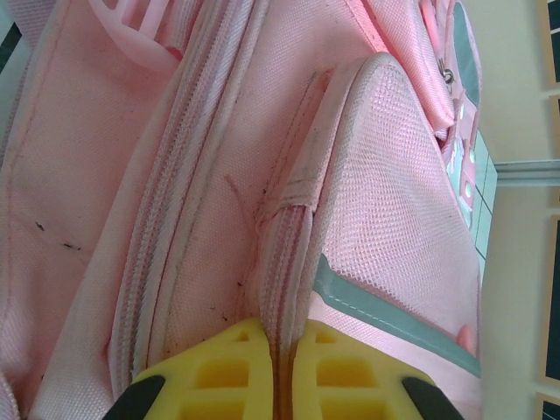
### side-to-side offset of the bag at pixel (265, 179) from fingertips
left by 0.6 centimeters

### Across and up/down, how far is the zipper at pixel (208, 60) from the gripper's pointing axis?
left by 2.1 centimeters; up by 6.7 centimeters

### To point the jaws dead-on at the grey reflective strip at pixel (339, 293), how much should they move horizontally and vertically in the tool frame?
right by 1.6 centimeters; up by 0.5 centimeters

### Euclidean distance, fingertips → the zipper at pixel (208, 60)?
7.9 centimeters

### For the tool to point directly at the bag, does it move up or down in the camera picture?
up

